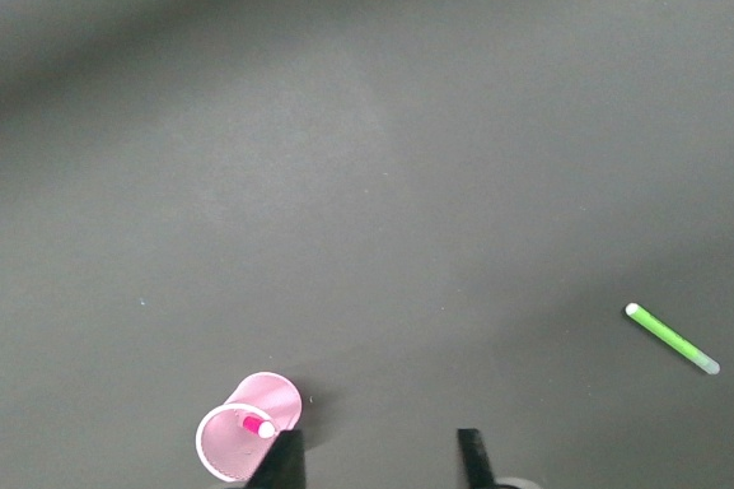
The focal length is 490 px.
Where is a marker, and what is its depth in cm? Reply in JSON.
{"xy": [634, 310], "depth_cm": 55.1}
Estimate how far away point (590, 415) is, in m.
0.589
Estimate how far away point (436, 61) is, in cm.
51.0
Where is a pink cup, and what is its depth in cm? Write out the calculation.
Position in the image: (263, 405)
Opposite edges: (207, 469), (286, 379)
Apparent span = √((286 − 207)² + (469 − 379)²) = 120 px
Real span ≈ 12.8 cm
Distance = focal length × real span ÷ apparent span = 490 × 12.8 ÷ 120 = 52.3 cm
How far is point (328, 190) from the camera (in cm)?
54.0
